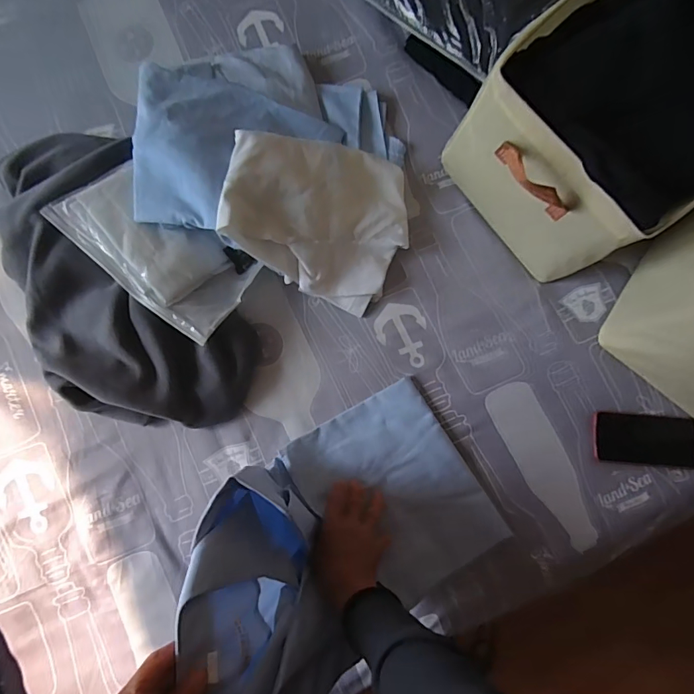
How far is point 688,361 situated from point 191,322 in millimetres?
675

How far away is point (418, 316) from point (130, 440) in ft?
1.577

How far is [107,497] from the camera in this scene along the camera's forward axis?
613mm

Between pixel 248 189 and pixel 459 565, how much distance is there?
23.85 inches

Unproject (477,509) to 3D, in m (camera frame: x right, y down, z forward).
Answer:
(0.188, 0.243, 0.659)

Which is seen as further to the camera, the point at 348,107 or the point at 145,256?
the point at 348,107

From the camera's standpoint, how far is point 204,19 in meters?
0.813

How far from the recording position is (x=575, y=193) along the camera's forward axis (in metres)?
0.602

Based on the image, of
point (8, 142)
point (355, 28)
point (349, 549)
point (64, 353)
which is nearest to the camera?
point (349, 549)

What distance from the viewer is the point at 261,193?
633 mm

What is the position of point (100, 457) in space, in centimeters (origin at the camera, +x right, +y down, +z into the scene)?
(-36.8, 16.7, 62.8)

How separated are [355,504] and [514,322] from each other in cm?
38.1

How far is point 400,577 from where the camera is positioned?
24.04 inches

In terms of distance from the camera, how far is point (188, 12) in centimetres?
81.3

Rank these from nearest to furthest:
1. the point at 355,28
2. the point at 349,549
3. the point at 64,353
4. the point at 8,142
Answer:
the point at 349,549 < the point at 64,353 < the point at 8,142 < the point at 355,28

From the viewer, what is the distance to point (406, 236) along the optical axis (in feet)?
2.372

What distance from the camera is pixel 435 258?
2.465 feet

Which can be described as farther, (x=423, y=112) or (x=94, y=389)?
(x=423, y=112)

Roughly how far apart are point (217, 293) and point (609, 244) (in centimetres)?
53.8

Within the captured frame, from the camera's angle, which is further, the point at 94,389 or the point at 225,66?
the point at 225,66

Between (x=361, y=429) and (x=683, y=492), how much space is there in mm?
497

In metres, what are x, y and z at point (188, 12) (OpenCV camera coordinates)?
(-0.277, -0.567, 0.813)

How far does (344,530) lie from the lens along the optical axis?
0.556 metres
